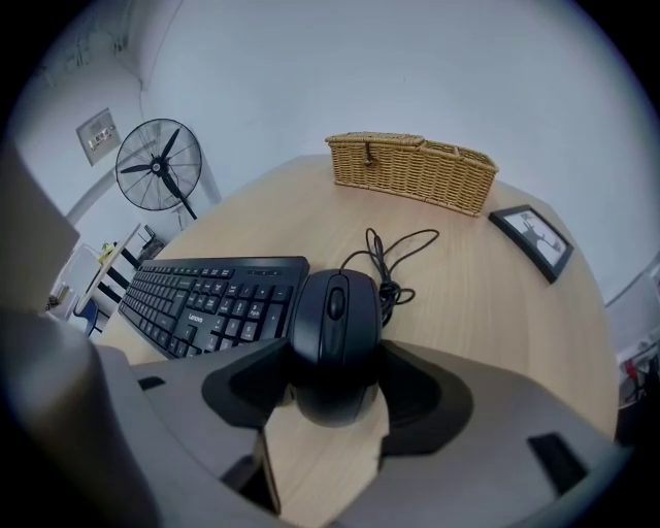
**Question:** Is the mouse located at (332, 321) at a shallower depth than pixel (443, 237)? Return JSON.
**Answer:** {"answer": true}

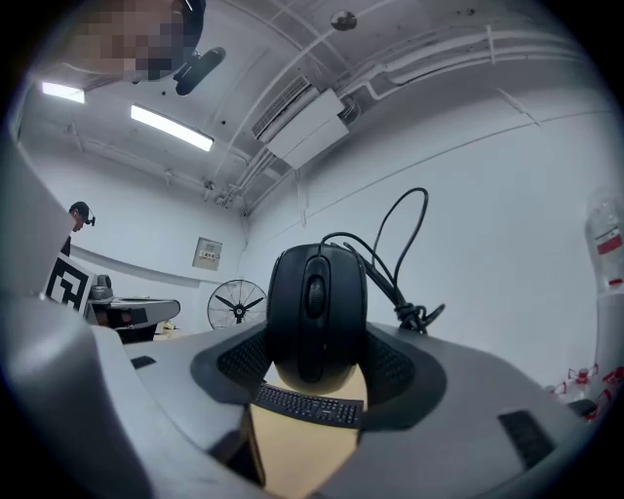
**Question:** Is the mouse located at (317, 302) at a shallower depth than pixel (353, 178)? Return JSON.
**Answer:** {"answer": true}

